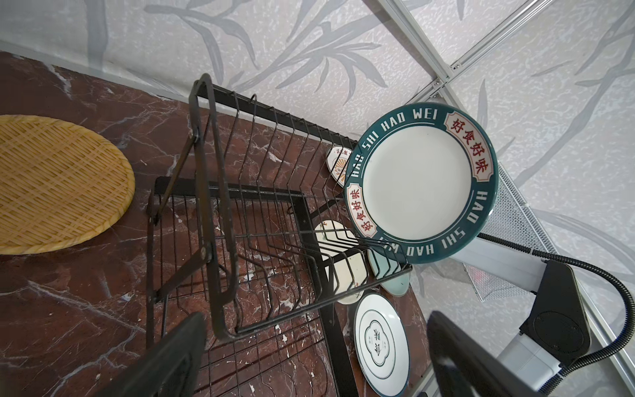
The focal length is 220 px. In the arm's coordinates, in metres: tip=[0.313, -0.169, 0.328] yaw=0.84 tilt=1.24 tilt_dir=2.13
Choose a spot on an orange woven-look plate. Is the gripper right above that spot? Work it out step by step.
Orange woven-look plate: at (67, 177)
Going straight down, the gripper lands at: (162, 366)
Offset right in the picture ~ -0.191 m
Offset up in the picture ~ 0.189 m
Picture right, in the arm's axes = (cos(yaw), sin(yaw)) = (cos(0.84), sin(0.84)) = (0.667, 0.745)
Picture up, in the arm's axes = (-sin(yaw), cos(yaw)) = (-0.745, 0.667)
Move = offset right * picture right + offset up * picture up = -0.191 * (0.667, 0.745) + 0.189 * (-0.745, 0.667) = (-0.268, -0.016) m
New position = tip + move = (0.313, -0.169) + (-0.268, -0.016) = (0.045, -0.185) m
Distance to move = sqrt((-0.268)**2 + (-0.016)**2) = 0.268 m
Lined up (within 0.02 m)? 0.268 >= 0.02, so no
